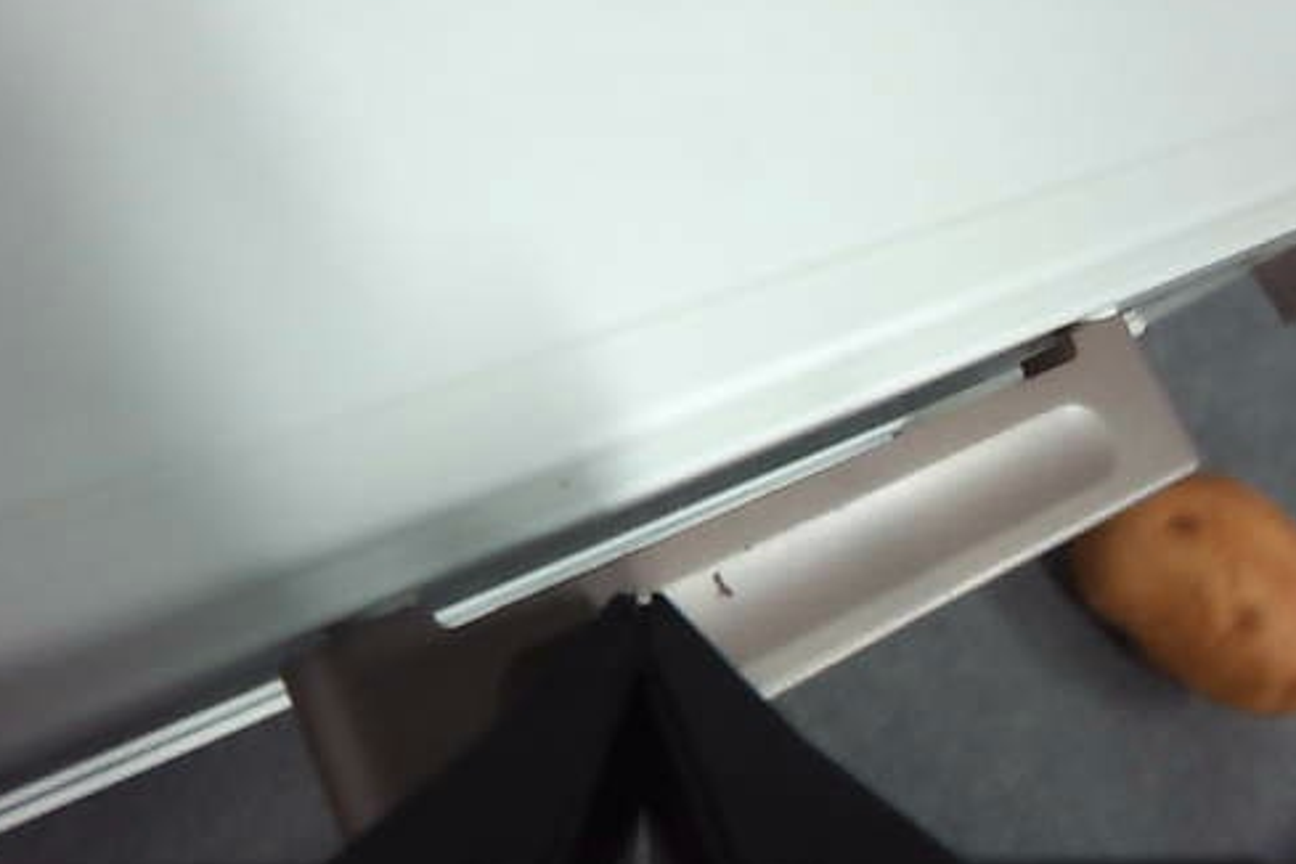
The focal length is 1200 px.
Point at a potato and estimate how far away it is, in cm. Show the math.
Location: (1233, 602)
Opposite edges: (1164, 669), (1295, 523)
Size in pixels = sqrt((1295 - 1164)^2 + (669 - 523)^2) = 196 px
True size ≈ 6.1 cm
Depth = focal length * true size / size in pixels = 1200 * 6.1 / 196 = 37.3 cm
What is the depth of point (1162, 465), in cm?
17.1
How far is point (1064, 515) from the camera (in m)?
0.16
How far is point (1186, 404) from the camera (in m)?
0.46
